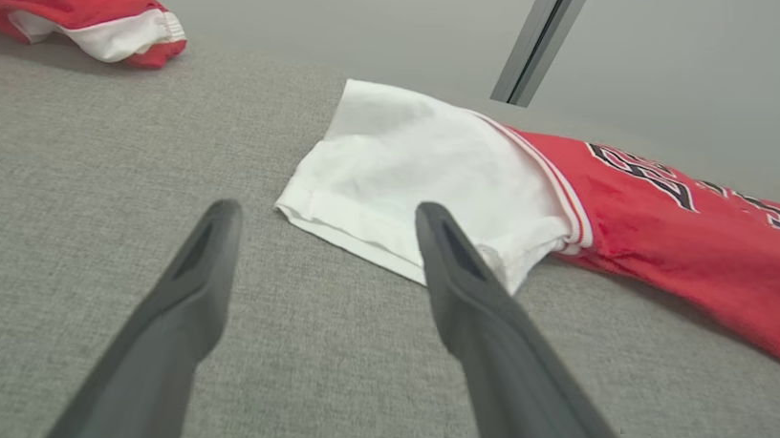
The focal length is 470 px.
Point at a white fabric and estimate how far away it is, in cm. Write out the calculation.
Position in the image: (410, 151)
Opposite edges: (323, 139), (555, 249)
Span in pixels = sqrt((555 - 323)^2 + (249 - 139)^2) = 257 px
Real span: about 12.6 cm
Distance from the camera = focal length * real span / span in pixels = 470 * 12.6 / 257 = 23.0 cm
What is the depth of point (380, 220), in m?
0.228
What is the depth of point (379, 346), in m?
0.181
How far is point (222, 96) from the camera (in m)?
0.310
